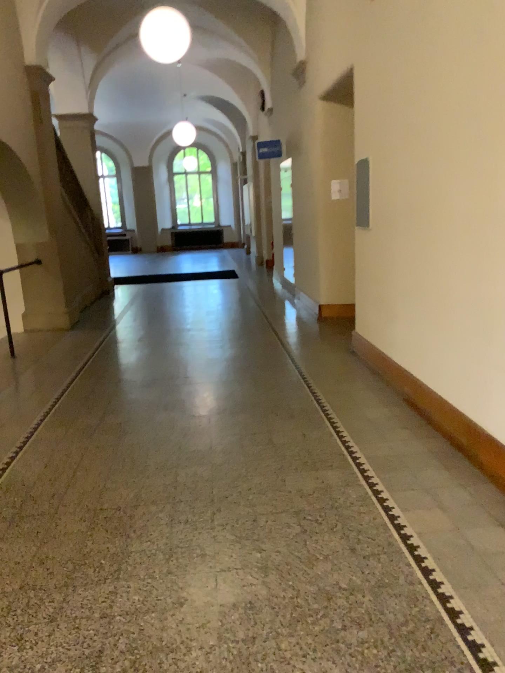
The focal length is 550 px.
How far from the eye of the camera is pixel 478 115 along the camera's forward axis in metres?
2.85

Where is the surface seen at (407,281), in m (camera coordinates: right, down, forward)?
(1.14, -0.35, 4.02)

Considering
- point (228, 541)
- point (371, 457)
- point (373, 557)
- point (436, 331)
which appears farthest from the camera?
point (436, 331)

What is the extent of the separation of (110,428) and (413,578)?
2.36 m

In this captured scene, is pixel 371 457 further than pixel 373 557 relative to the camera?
Yes

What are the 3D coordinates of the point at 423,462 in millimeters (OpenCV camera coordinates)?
(977, 759, 3139)

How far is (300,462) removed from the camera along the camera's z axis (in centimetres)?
322

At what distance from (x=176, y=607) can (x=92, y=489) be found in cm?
112

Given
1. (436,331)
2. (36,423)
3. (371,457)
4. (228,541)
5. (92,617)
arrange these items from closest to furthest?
1. (92,617)
2. (228,541)
3. (371,457)
4. (436,331)
5. (36,423)

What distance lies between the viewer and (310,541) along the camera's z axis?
2461mm

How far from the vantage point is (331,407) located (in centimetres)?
406

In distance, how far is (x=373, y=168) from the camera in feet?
15.4

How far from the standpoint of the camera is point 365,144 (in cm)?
496

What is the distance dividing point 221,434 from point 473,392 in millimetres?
1610

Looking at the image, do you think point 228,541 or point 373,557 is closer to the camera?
point 373,557

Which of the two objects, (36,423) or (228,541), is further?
(36,423)

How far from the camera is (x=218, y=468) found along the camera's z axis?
322 centimetres

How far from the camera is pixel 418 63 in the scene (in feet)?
11.7

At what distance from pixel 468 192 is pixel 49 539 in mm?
2774

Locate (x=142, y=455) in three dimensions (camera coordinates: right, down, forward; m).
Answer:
(-0.68, 0.78, 3.44)

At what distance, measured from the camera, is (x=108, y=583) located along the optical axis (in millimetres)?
2234

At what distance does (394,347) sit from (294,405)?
935mm

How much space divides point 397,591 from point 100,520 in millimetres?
1428
